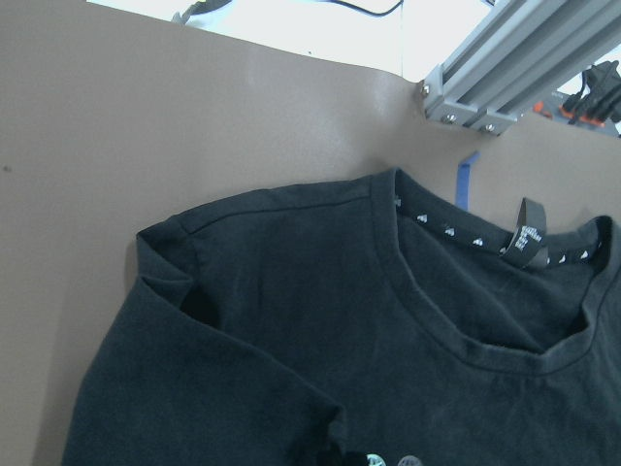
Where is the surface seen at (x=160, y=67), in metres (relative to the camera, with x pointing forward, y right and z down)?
(0.278, -0.092, -0.104)

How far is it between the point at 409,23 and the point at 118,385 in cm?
45.4

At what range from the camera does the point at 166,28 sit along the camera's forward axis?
0.938ft

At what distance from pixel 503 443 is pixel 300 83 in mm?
263

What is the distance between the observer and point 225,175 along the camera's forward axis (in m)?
0.273

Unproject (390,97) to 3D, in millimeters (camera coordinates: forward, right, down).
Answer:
(321, 57, -98)

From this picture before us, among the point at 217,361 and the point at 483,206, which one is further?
the point at 483,206

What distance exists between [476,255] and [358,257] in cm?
8.8

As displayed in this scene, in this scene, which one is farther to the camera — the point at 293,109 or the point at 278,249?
the point at 293,109

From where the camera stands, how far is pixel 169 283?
0.235 meters

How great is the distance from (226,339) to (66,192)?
0.118m

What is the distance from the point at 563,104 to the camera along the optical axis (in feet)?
1.577

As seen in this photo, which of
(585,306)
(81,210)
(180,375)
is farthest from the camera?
(585,306)

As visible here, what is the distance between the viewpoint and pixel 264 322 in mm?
252

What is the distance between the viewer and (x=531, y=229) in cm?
31.2

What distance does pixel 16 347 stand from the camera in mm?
217

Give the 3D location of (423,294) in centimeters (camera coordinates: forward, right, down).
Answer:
(27.9, 6.9, 3.6)

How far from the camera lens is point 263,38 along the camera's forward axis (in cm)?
42.7

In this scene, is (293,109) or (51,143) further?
(293,109)

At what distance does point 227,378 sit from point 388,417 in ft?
0.328

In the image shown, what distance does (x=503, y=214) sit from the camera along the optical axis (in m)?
0.326

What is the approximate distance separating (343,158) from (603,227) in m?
0.209

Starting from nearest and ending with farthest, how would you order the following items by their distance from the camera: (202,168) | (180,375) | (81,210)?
1. (180,375)
2. (81,210)
3. (202,168)
